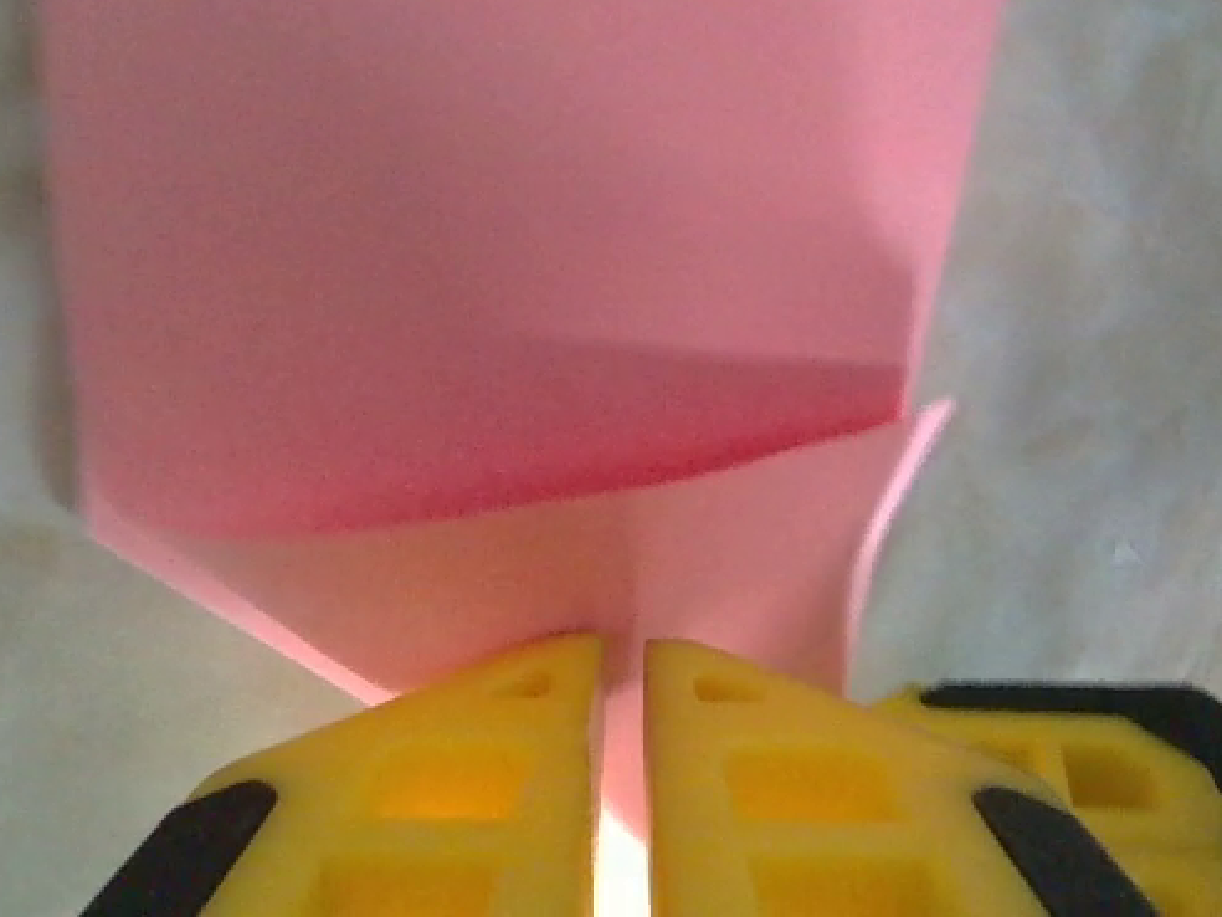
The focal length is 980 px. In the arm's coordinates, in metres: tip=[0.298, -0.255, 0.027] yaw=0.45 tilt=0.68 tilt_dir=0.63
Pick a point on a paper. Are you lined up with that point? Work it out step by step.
Paper: at (510, 147)
Spot straight below the gripper: (555, 625)
Error right in the picture ≈ -0.004 m
Error up in the picture ≈ 0.050 m
Picture right, in the arm's axes = (cos(yaw), sin(yaw)) = (cos(0.45), sin(0.45)) = (0.900, 0.435)
Picture up, in the arm's axes = (-sin(yaw), cos(yaw)) = (-0.435, 0.900)
Move = error right × picture right + error up × picture up = -0.004 × (0.900, 0.435) + 0.050 × (-0.435, 0.900) = (-0.025, 0.043) m
Target = tip + move = (0.298, -0.255) + (-0.025, 0.043) = (0.273, -0.212) m
Length of the move = √((-0.025)² + 0.043²) = 0.050 m
Lined up (within 0.02 m)? 0.050 ≥ 0.02, so no
